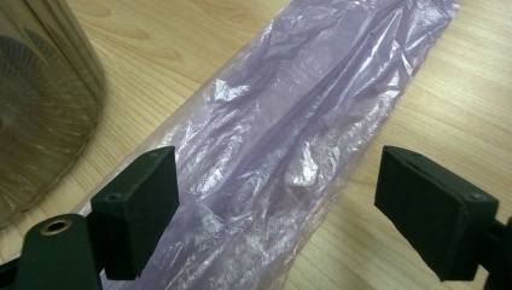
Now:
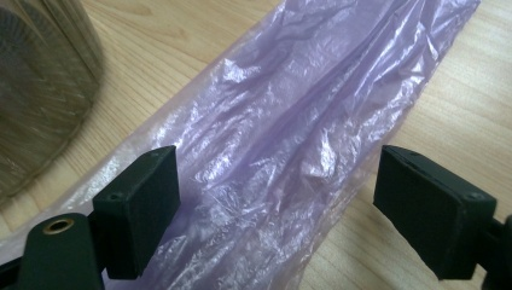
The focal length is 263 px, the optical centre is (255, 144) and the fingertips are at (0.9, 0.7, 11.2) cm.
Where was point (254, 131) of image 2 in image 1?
[243, 146]
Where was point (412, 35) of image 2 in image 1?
[387, 52]
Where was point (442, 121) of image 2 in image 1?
[416, 131]
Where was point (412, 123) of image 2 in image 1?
[388, 134]
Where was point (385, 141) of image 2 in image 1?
[363, 152]
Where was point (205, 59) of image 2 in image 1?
[199, 80]
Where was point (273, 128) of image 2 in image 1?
[260, 143]
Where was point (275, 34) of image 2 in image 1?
[263, 54]
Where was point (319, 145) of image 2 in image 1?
[301, 157]
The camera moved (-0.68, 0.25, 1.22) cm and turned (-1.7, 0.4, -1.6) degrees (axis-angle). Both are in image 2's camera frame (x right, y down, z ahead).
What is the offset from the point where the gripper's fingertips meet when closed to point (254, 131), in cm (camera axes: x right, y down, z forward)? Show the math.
Same point in image 1: (243, 146)
Lens distortion: small
With the camera's turn undone = (243, 146) rotated by (1.7, -0.4, 1.6) degrees = (241, 138)
Shift in x = 241 - 254 = -13 px
Pixels from centre = 241 - 255 = -14 px
Depth = (focal length · move right - pixels from centre · move ahead) / shift = (263 · (-0.68) - (-14) · 1.22) / (-13) = (-178.84 - (-17.08)) / (-13) = -161.76 / (-13) = 12.4 cm
Right of the camera = (x - centre x) · depth / focal length = (254 - 255) · 12.4 / 263 = 0.0 cm
Down from the camera = (y - centre y) · depth / focal length = (131 - 144) · 12.4 / 263 = -0.6 cm
From the fingertips = (right, down, depth) - fingertips = (0.0, -0.6, 12.4) - (0.9, 0.7, 11.2) = (-0.9, -1.3, 1.2) cm
If I closed now, would that point be between the fingertips? no
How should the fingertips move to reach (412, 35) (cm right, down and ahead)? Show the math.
Same point in image 1: (387, 52)
Lens distortion: small
With the camera's turn undone = (387, 52) rotated by (1.7, -0.4, 1.6) degrees = (389, 47)
Shift in x = 389 - 412 = -23 px
Pixels from centre = 389 - 255 = 134 px
Depth = (focal length · move right - pixels from centre · move ahead) / shift = (263 · (-0.68) - 134 · 1.22) / (-23) = (-178.84 - 163.48) / (-23) = -342.32 / (-23) = 14.9 cm
Right of the camera = (x - centre x) · depth / focal length = (412 - 255) · 14.9 / 263 = 8.9 cm
Down from the camera = (y - centre y) · depth / focal length = (35 - 144) · 14.9 / 263 = -6.2 cm
From the fingertips = (right, down, depth) - fingertips = (8.9, -6.2, 14.9) - (0.9, 0.7, 11.2) = (8.0, -6.9, 3.7) cm
If I closed now, would that point be between the fingertips? no
